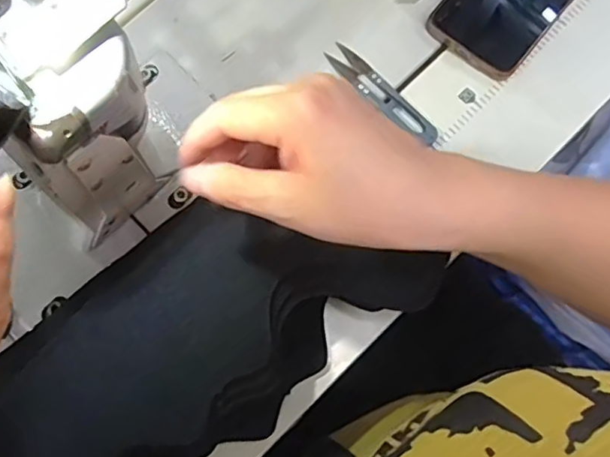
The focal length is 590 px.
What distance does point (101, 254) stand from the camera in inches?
15.28

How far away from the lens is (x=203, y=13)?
429 mm

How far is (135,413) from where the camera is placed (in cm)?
32.8

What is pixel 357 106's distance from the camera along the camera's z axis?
26.7 cm

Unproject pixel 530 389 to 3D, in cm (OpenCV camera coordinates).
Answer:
(9.2, 6.6, 25.2)

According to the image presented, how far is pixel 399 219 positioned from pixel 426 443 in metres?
0.10

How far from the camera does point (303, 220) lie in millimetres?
270

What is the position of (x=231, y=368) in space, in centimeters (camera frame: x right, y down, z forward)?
(-4.3, 8.1, 33.7)

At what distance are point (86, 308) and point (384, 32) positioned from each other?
297 mm

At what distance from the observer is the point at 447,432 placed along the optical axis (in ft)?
0.83

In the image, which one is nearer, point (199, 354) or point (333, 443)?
point (199, 354)

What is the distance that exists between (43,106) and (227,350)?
17.3cm

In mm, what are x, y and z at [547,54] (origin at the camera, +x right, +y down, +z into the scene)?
(181, -132, 458)

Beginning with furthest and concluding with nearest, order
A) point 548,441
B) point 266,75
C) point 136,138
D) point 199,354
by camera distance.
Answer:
point 266,75 → point 199,354 → point 136,138 → point 548,441

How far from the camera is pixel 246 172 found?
0.893ft

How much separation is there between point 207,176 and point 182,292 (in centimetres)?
9.9

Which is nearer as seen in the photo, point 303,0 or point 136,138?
point 136,138

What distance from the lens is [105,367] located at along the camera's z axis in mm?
334

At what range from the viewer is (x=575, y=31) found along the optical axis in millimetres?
468

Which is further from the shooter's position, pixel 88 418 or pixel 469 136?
pixel 469 136

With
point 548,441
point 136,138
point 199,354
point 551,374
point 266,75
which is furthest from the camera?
point 266,75

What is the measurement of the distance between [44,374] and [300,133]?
20.7 cm

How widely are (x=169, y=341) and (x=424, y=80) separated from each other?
27.0cm
